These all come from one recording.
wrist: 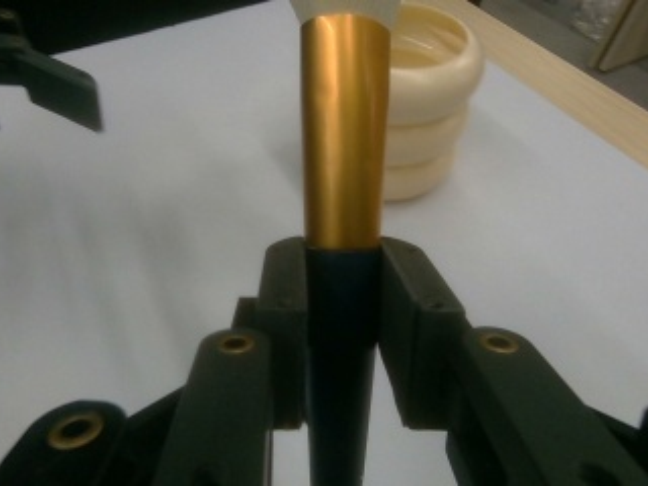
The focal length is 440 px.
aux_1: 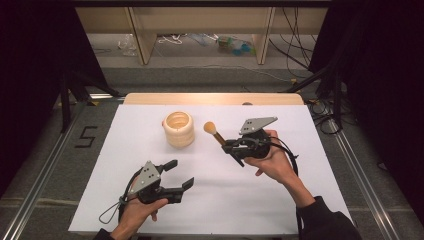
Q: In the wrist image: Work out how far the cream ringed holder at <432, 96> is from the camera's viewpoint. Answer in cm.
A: 24.2 cm
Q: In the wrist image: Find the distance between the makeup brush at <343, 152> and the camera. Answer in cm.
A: 7.9 cm
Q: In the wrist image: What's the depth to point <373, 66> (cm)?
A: 8.0 cm
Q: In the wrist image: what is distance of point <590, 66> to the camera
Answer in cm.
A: 163.3 cm
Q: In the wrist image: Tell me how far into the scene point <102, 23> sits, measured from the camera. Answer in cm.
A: 46.3 cm
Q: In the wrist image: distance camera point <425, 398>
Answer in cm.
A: 7.2 cm
